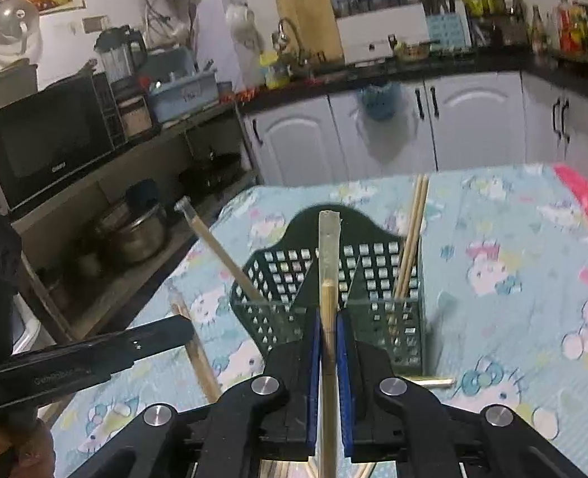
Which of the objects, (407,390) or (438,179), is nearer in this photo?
(407,390)

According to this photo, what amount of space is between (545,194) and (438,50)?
1.32 metres

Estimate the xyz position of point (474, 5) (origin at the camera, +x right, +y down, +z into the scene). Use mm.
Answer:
(868, -1170, 1245)

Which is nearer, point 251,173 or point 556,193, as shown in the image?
point 556,193

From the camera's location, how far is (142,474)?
5.2 centimetres

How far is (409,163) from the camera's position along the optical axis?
55.34 inches

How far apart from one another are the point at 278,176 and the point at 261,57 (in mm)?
790

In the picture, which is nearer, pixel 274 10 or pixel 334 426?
pixel 334 426

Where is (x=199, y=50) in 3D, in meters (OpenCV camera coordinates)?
(-0.557, -1.048, 1.679)

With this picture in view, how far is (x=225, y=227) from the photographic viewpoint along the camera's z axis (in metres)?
0.75

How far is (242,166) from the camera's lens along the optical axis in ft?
5.42

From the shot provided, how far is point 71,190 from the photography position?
30.84 inches

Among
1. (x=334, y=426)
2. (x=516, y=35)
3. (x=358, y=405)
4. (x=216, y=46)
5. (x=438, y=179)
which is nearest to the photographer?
(x=358, y=405)

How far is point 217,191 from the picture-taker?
1.47 m

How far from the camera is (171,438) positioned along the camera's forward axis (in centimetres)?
6.3

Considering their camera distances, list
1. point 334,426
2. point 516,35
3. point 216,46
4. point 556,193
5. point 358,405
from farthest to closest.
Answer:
point 216,46, point 516,35, point 556,193, point 334,426, point 358,405

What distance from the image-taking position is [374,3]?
60.92 inches

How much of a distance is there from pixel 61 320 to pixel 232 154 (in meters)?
1.12

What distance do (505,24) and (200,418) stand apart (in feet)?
6.25

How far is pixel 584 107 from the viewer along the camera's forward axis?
558mm

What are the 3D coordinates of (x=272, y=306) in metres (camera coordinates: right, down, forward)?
(-0.020, 0.061, 0.305)

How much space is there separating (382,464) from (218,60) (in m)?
1.93

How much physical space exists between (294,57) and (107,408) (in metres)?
1.79
